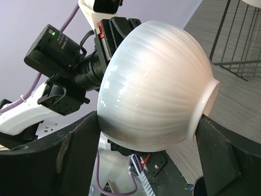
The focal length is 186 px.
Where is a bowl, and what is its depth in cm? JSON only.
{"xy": [151, 90], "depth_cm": 11.8}
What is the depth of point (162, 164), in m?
0.524
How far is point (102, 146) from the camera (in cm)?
50.2
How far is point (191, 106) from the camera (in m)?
0.130
